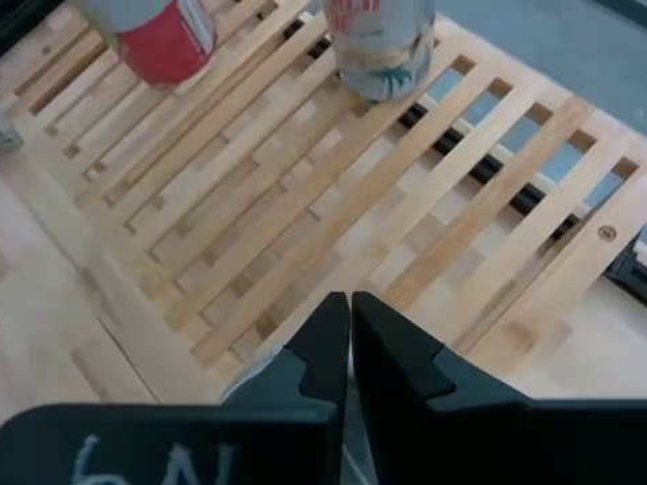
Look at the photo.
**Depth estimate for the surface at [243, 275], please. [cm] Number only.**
25.3

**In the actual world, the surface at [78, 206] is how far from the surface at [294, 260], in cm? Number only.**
15.3

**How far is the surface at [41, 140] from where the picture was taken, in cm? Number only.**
30.6

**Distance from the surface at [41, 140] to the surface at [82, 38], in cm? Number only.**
8.8

